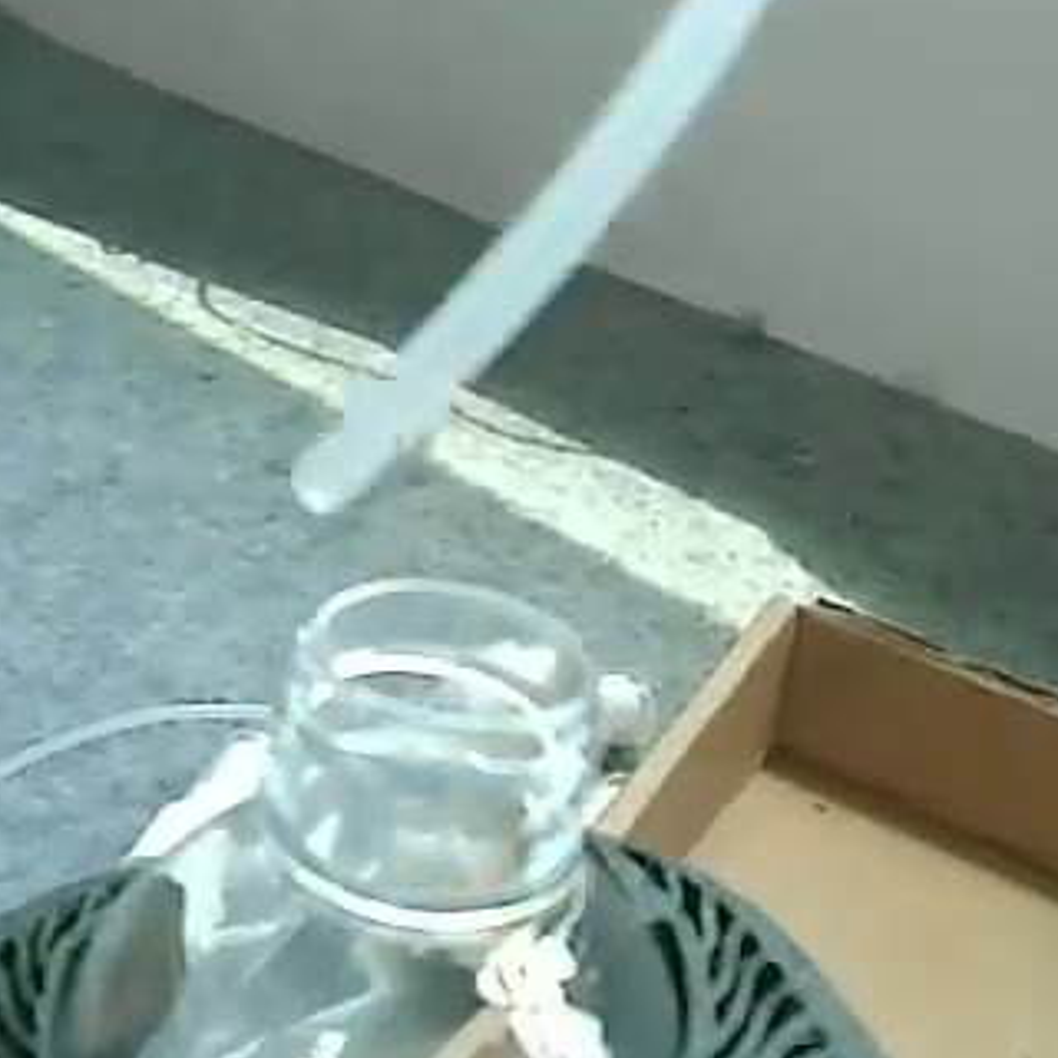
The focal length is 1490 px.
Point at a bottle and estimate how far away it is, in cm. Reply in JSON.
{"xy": [365, 1039], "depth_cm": 9.9}
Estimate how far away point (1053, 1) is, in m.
0.405
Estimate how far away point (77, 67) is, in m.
0.636
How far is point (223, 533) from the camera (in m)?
0.388
